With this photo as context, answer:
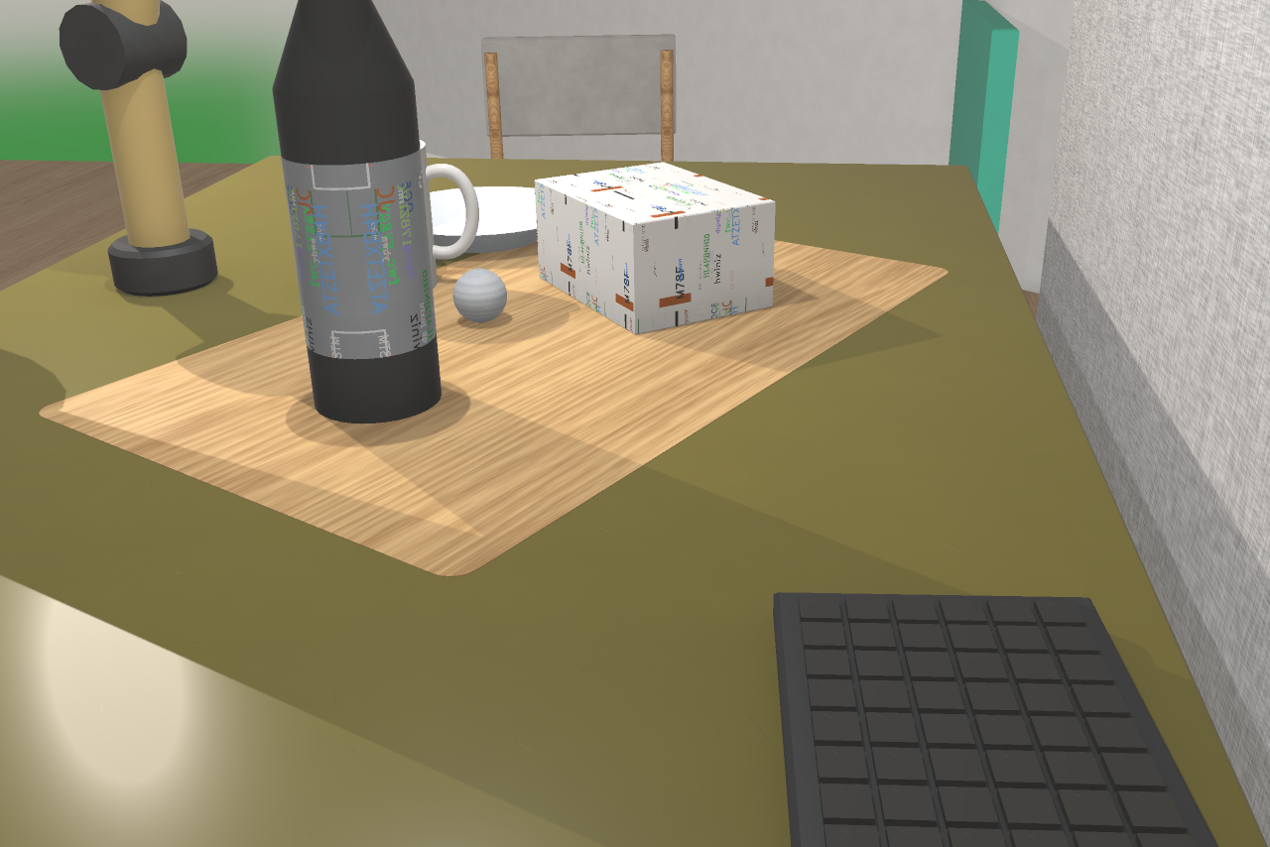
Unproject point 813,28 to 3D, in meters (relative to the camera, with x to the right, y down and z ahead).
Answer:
(0.576, -1.279, 3.990)

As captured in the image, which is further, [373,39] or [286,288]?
[286,288]

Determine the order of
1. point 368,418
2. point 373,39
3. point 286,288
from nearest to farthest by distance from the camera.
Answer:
point 373,39, point 368,418, point 286,288

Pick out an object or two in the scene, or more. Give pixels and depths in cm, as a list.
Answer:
- box (656,245): 82.7 cm

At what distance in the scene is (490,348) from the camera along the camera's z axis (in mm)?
825

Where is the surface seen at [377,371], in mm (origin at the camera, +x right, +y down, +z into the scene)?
(-147, -30, 703)

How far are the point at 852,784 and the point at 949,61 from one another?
359.0 cm

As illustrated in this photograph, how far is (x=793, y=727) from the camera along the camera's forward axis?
43.2 cm

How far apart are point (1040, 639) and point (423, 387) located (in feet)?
1.277

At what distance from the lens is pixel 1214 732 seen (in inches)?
17.63

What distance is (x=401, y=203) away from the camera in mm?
677

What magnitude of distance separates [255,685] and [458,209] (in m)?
0.712

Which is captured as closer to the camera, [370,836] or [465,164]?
[370,836]

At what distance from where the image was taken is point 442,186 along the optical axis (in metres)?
1.262

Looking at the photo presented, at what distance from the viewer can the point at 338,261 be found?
0.675 meters

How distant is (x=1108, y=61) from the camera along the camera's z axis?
107.8cm

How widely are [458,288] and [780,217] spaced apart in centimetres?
38.3

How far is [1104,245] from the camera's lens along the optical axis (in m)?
1.062
